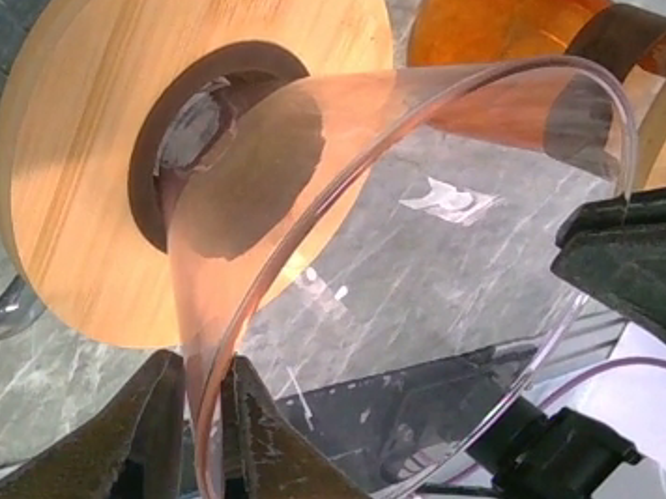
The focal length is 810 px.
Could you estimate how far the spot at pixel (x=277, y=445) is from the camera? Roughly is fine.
about 10 cm
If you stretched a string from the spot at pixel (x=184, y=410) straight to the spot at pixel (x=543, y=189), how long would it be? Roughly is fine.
about 10 cm
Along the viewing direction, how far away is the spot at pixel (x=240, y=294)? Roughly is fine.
about 13 cm
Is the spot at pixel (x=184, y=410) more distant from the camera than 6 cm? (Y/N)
Y
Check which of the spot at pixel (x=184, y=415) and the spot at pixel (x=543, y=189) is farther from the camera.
the spot at pixel (x=543, y=189)
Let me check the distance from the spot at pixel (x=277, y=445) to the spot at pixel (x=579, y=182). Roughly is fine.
about 12 cm
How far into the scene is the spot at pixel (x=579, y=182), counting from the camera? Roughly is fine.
about 19 cm
